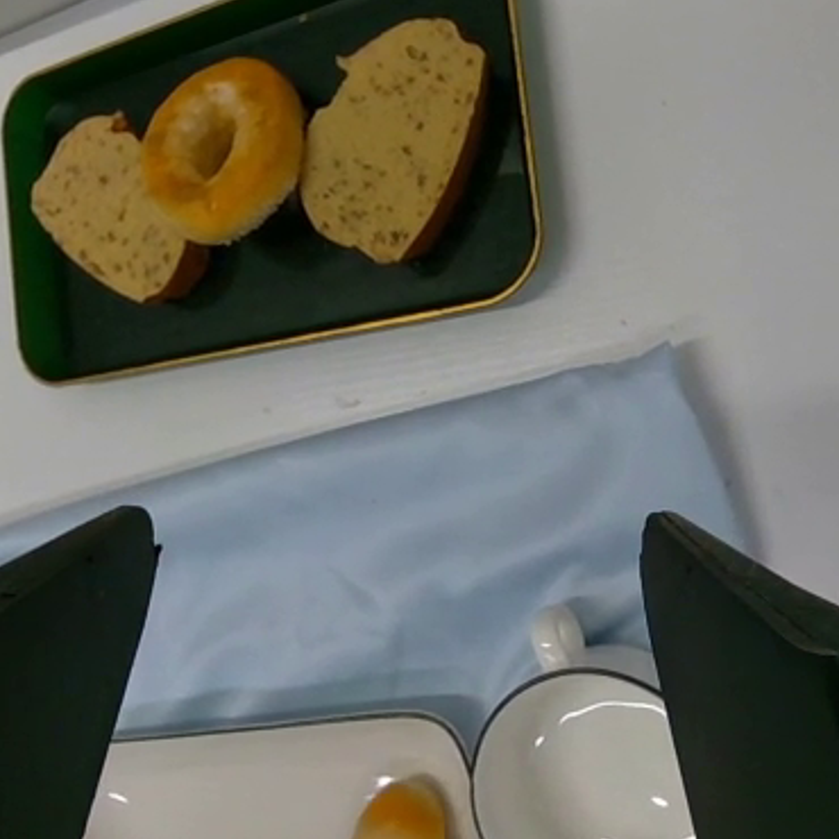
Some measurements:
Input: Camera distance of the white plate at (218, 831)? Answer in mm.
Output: 455
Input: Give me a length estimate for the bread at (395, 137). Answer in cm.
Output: 10.9
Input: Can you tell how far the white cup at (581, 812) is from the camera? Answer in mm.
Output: 378
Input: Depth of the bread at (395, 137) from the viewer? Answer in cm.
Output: 40.2
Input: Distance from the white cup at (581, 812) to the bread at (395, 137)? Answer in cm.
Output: 30.7
